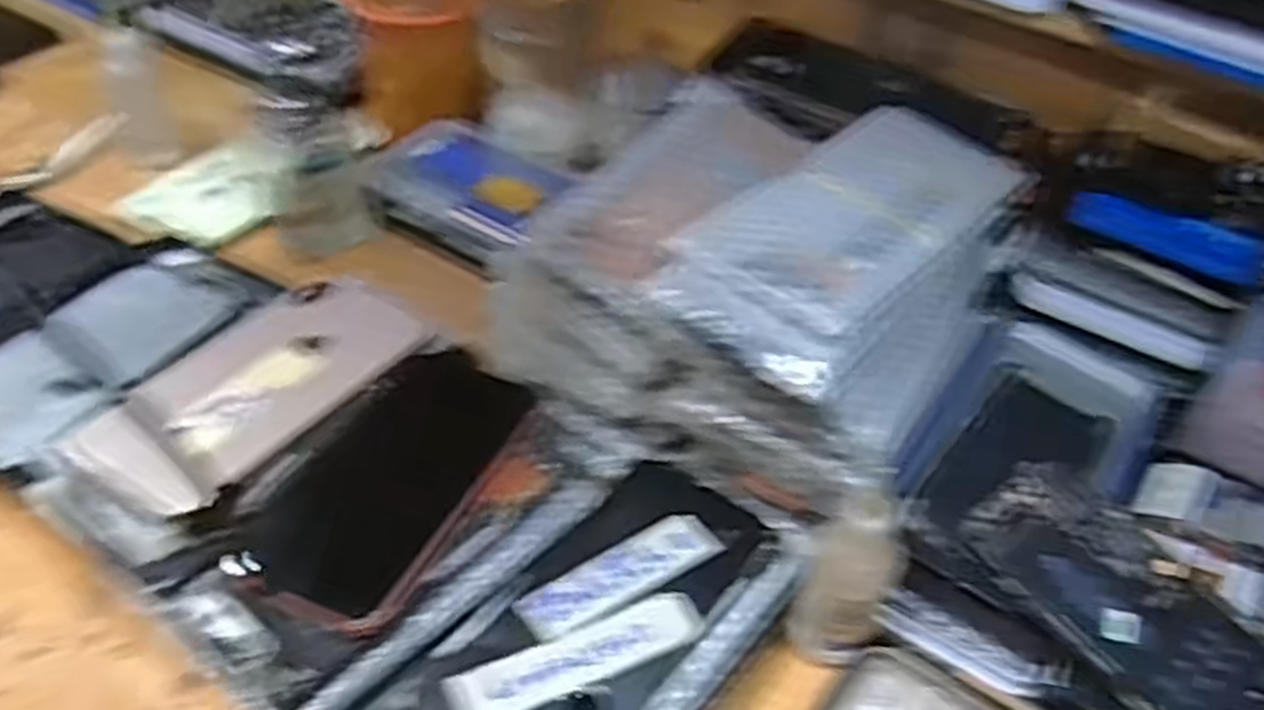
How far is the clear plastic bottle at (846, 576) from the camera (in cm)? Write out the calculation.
Opposite edges: (881, 489), (823, 663)
Physical size across the view ~ 7.9 cm
Size in the image = sqrt((881 - 823)**2 + (663 - 489)**2) = 183 px
Focal length ~ 1030 px
Distance from the camera = focal length * physical size / size in the image = 1030 * 7.9 / 183 = 44.5 cm
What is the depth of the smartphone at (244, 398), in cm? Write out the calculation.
Opposite edges: (111, 492), (390, 297)
Physical size across the view ~ 16.2 cm
Size in the image = sqrt((390 - 111)**2 + (492 - 297)**2) = 340 px
Distance from the camera = focal length * physical size / size in the image = 1030 * 16.2 / 340 = 49.1 cm
